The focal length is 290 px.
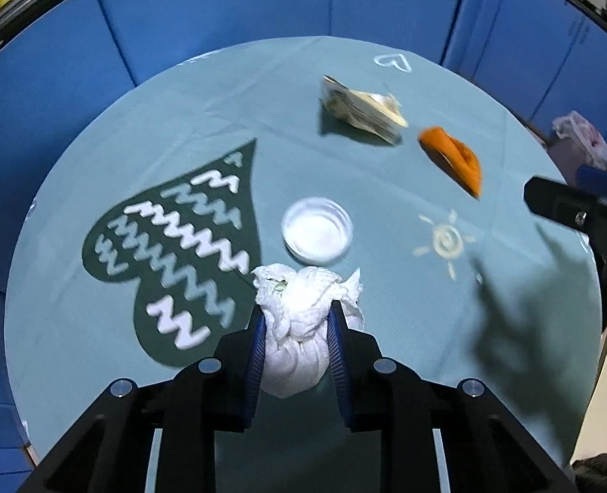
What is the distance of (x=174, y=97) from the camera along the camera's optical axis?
257 mm

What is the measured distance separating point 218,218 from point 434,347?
0.521 ft

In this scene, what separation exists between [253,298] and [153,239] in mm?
85

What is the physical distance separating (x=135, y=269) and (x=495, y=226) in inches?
10.18

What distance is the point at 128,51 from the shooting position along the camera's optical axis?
24.5 centimetres

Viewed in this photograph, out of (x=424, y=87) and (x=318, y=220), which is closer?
(x=318, y=220)

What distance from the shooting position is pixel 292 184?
20.1cm

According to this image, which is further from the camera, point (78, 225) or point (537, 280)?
point (78, 225)

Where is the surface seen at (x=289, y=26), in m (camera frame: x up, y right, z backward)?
(0.367, -0.022, -0.389)

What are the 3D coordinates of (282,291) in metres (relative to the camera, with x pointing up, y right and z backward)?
(-0.018, -0.009, -0.118)

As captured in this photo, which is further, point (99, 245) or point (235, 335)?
point (99, 245)

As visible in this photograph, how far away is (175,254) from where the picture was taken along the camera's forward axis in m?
0.180

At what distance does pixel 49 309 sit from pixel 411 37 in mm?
995

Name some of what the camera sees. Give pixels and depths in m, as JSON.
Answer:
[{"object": "crumpled white tissue wad", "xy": [298, 317], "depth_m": 0.113}, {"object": "tabletop", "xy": [84, 317], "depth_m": 0.160}]

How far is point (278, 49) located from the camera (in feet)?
0.956

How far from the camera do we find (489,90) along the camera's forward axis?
1155 mm

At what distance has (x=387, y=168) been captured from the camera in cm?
20.6

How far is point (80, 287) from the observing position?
0.170m
